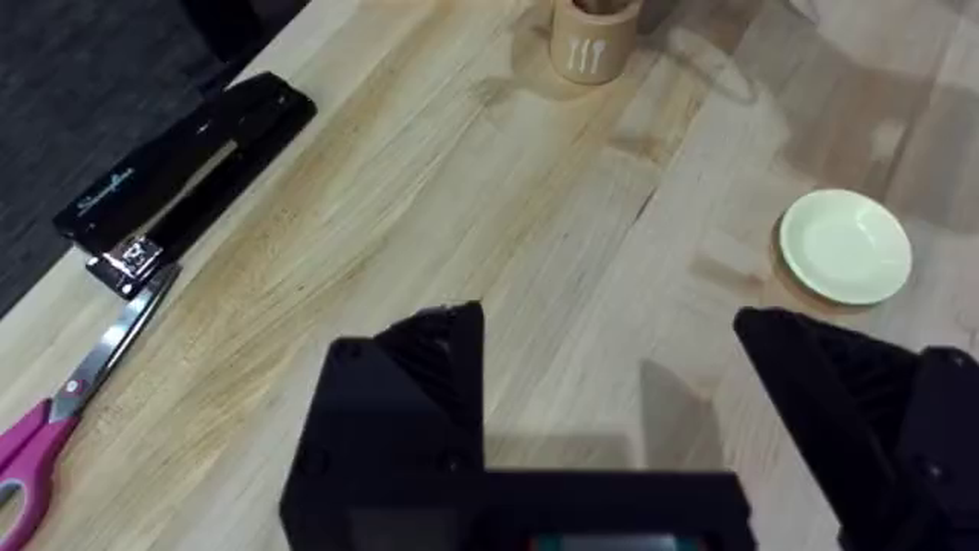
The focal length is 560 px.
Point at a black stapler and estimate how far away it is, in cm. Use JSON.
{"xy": [141, 215], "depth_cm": 33.4}
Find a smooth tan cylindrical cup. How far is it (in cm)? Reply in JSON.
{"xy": [592, 39], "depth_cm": 37.8}
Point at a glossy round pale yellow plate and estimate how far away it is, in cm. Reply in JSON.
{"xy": [845, 244], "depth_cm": 36.0}
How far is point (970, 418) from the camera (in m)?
0.111
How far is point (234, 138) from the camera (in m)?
0.368
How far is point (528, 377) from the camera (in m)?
0.337
